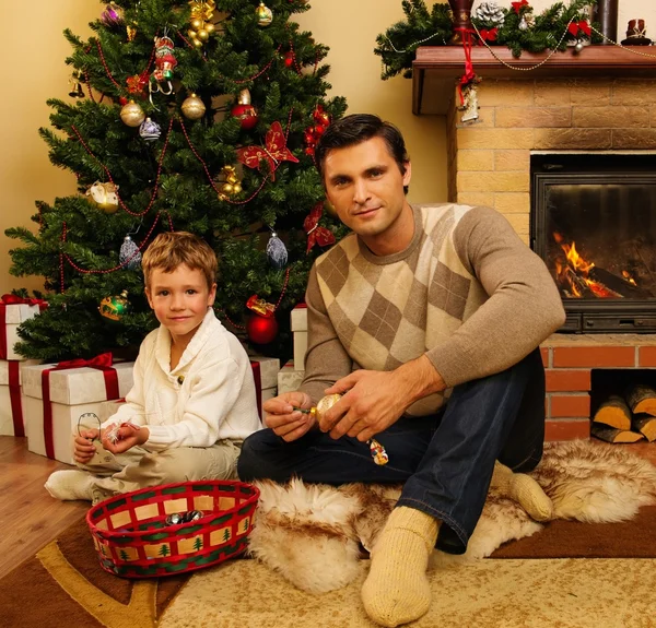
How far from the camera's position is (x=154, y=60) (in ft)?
7.23

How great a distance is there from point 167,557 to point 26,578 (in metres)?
0.29

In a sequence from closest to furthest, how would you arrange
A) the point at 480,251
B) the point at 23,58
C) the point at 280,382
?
the point at 480,251, the point at 280,382, the point at 23,58

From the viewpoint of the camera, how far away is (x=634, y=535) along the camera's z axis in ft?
4.50

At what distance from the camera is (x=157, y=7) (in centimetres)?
211

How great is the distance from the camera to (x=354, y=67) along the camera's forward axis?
107 inches

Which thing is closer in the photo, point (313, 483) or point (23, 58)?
point (313, 483)

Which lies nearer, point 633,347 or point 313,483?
point 313,483

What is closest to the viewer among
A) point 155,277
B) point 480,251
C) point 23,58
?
point 480,251

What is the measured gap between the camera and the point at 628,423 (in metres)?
2.28

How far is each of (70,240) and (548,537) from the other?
167cm

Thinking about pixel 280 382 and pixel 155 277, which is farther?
pixel 280 382

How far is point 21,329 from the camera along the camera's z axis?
2.32 meters

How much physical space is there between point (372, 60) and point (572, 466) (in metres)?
1.78

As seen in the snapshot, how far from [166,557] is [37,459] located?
118 centimetres

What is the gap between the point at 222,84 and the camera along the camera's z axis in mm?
2195

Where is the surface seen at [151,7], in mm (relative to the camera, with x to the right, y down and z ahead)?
(-548, -954, 2102)

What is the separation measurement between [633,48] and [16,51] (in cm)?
240

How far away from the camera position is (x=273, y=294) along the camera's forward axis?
230cm

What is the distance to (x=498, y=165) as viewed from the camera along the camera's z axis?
227 cm

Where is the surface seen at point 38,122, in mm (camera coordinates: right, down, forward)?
(-1230, -814, 2879)

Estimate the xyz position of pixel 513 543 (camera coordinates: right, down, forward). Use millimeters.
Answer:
(372, 461, 1358)

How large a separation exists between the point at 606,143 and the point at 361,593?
1.79m
